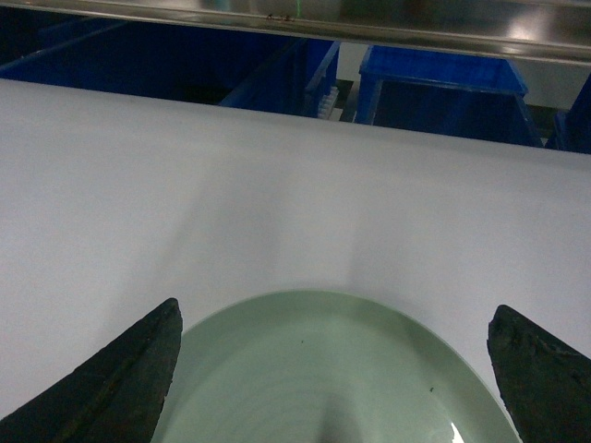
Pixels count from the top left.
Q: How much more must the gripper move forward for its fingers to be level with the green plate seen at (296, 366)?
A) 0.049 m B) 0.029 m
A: A
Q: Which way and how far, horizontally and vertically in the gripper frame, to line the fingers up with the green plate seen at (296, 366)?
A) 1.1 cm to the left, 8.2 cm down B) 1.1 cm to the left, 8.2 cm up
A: A
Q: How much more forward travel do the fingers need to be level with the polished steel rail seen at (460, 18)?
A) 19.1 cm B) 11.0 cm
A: A
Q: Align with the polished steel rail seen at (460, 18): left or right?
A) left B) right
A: B
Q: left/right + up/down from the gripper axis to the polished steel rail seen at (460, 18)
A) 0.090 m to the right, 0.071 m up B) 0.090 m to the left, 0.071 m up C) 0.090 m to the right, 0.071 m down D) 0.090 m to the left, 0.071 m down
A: A
